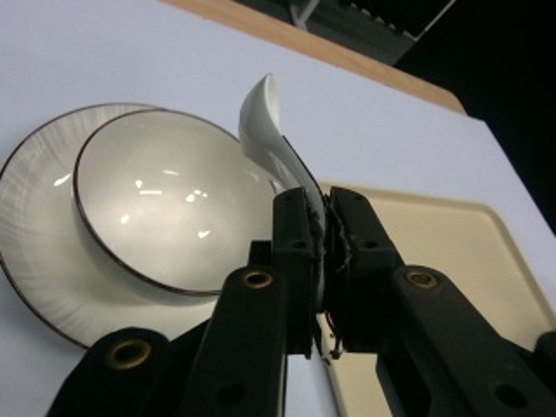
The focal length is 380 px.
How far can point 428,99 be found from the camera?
705 millimetres

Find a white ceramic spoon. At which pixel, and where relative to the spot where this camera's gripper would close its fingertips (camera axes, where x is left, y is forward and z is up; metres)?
(266,131), offset (0.015, 0.023, 0.036)

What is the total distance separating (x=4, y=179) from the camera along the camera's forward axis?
7.78 inches

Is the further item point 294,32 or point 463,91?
point 463,91

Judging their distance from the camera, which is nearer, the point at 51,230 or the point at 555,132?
the point at 51,230

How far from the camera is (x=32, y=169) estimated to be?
0.217 meters

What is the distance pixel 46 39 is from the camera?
0.296 metres

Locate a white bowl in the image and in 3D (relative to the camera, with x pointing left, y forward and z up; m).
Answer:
(165, 197), at (0.074, 0.249, 0.007)

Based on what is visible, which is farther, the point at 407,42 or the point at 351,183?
the point at 407,42

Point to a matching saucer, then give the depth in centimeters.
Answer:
(30, 230), 20.7 centimeters

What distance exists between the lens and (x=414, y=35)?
271.5cm

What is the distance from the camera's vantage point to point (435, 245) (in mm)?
432

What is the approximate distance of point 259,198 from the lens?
0.785 feet

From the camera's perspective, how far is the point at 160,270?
23.4cm

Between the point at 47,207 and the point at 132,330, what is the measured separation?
0.195 meters

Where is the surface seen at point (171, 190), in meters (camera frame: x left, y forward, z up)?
(0.070, 0.249, 0.012)

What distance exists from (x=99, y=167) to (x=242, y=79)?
0.789ft

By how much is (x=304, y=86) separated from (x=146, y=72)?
200 millimetres

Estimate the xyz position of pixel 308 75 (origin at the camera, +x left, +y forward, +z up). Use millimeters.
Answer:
(-39, 482, 170)

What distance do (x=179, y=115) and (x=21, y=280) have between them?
0.120 metres
